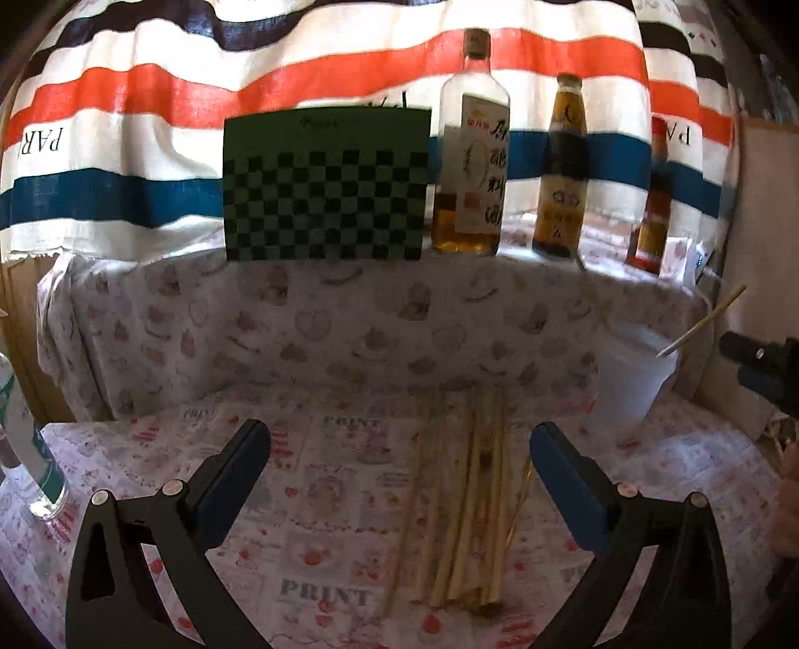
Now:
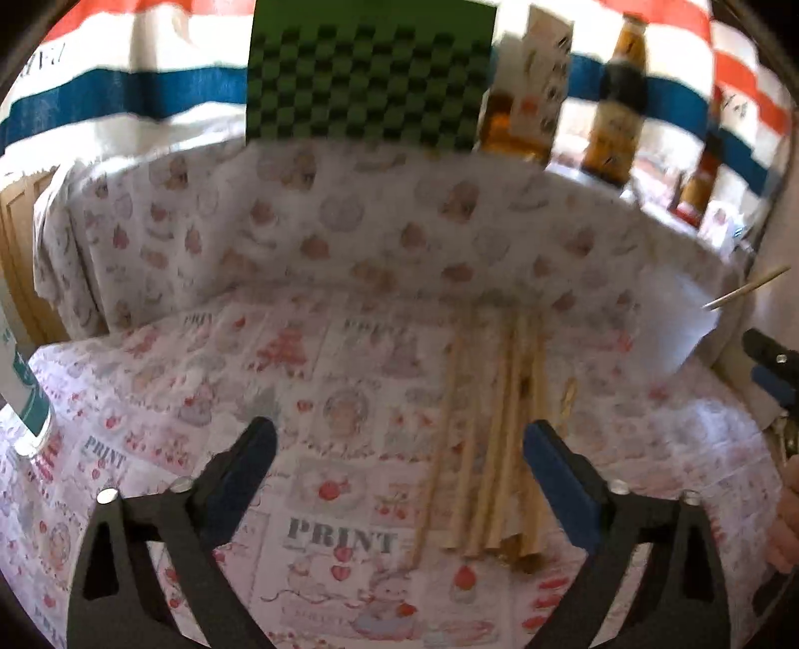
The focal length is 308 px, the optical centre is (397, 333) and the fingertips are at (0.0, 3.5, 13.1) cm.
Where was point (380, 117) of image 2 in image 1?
[337, 235]
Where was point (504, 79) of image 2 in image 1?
[446, 175]
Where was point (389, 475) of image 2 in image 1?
[363, 544]
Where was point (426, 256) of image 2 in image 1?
[391, 355]
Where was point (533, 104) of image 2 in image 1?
[475, 196]
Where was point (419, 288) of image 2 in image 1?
[388, 383]
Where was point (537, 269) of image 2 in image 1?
[495, 352]
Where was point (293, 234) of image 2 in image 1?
[274, 341]
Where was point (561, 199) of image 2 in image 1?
[509, 284]
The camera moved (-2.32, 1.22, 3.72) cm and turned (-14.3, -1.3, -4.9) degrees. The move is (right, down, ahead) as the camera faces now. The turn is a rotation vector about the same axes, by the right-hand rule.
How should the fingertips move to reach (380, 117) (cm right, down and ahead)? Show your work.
Same point in image 1: (337, 235)
Lens distortion: significant, but it mostly cancels in the depth
Without the rotation = (337, 235) rotated by (14.3, 1.3, 4.9) degrees = (350, 136)
Disparity in x = 350 - 380 = -30 px
Pixels from centre = 350 - 397 = -47 px
Depth = (focal length * move right - pixels from centre * move ahead) / disparity = (308 * (-2.32) - (-47) * 3.72) / (-30) = (-714.56 - (-174.84)) / (-30) = -539.72 / (-30) = 18.0 cm
Right of the camera ≈ -1.2 cm
Down from the camera ≈ -15.5 cm
From the fingertips = (right, down, depth) - fingertips = (-1.2, -15.5, 18.0) - (0.0, 3.5, 13.1) = (-1.2, -19.0, 4.9) cm
Between the fingers? no
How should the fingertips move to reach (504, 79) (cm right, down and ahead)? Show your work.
Same point in image 1: (446, 175)
Lens distortion: too large to triangulate
Depth ≈ 18.0 cm
Right of the camera ≈ 8.9 cm
Down from the camera ≈ -21.4 cm
From the fingertips = (right, down, depth) - fingertips = (8.9, -21.4, 18.0) - (0.0, 3.5, 13.1) = (8.9, -24.9, 4.9) cm
Between the fingers? no
